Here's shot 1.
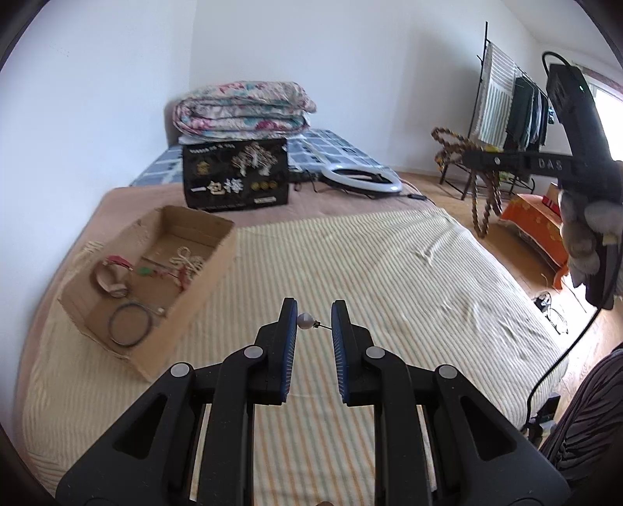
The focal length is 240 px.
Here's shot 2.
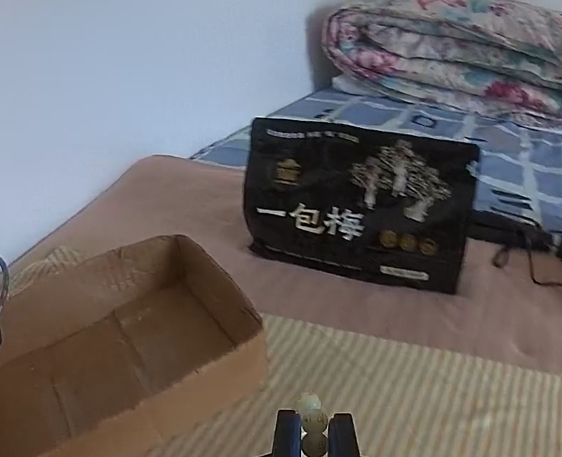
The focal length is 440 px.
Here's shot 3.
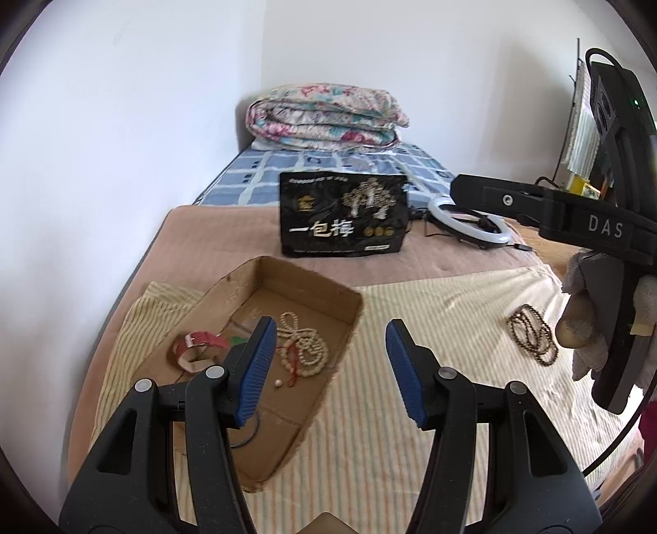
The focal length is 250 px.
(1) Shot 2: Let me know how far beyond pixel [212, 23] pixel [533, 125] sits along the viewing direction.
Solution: 18.9 centimetres
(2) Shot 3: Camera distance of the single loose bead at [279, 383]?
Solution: 25.9 centimetres
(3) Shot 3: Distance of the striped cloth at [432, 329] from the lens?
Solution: 34.2 centimetres
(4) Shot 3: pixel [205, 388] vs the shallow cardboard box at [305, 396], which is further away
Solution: The shallow cardboard box at [305, 396]
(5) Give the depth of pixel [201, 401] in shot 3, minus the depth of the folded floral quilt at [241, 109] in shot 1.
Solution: -97.1 centimetres
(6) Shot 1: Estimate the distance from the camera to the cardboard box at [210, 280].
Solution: 29.6 centimetres
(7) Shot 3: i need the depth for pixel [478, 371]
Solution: 28.3 centimetres
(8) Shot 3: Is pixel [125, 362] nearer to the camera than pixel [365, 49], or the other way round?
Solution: Pixel [125, 362]
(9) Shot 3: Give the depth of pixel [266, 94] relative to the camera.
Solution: 89.4 centimetres
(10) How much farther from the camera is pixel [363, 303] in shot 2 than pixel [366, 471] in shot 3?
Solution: 22.5 centimetres
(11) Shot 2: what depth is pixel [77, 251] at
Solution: 51.3 centimetres
